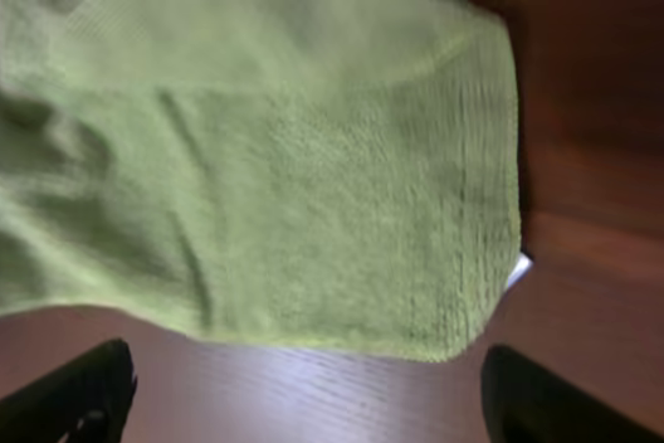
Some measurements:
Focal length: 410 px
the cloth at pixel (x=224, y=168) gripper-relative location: Left: 40 millimetres, up: 12 millimetres and forward: 125 millimetres
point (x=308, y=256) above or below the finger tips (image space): Above
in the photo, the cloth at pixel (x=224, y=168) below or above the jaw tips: Above
